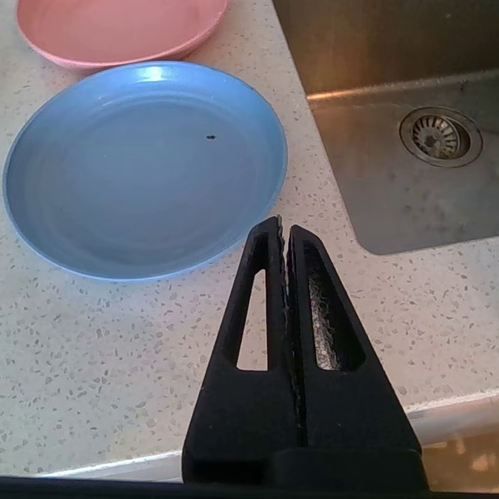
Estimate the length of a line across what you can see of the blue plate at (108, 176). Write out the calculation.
True size ≈ 20.0 cm
Edge pixels: (3, 190), (287, 153)
Apparent size = sqrt((287 - 3)^2 + (190 - 153)^2) = 286 px
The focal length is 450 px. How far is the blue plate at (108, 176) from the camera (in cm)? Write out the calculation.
Distance from the camera = focal length * true size / apparent size = 450 * 20.0 / 286 = 31.5 cm
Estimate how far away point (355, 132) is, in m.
0.662
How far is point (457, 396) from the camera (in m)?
0.261
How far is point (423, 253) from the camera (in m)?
0.308
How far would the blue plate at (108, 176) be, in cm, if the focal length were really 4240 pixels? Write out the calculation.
Distance from the camera = focal length * true size / apparent size = 4240 * 20.0 / 286 = 296.5 cm
